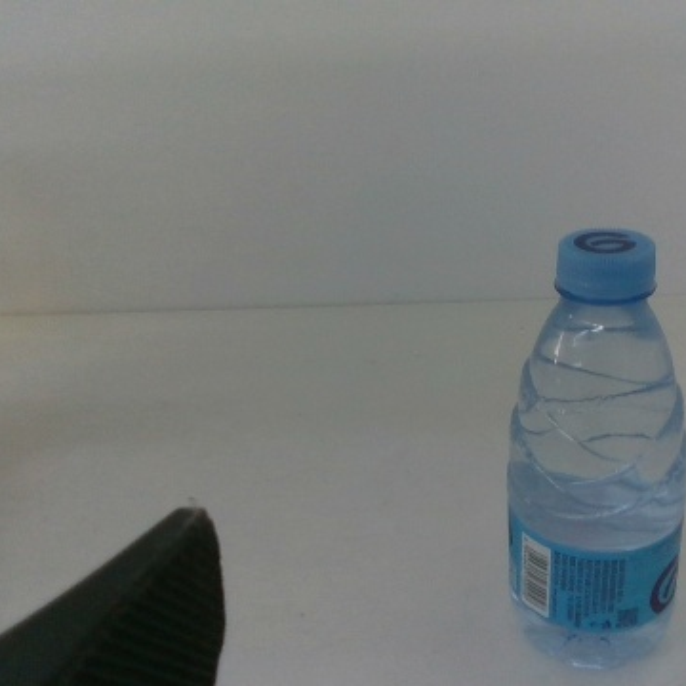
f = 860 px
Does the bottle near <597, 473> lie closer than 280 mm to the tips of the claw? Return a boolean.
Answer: true
